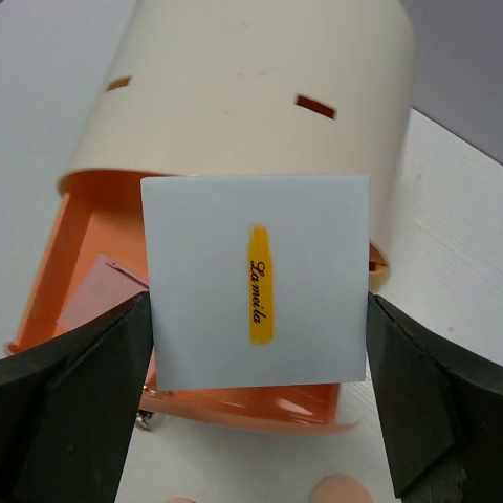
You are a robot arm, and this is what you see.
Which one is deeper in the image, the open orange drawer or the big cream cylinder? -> The open orange drawer.
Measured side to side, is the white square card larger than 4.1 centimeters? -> Yes.
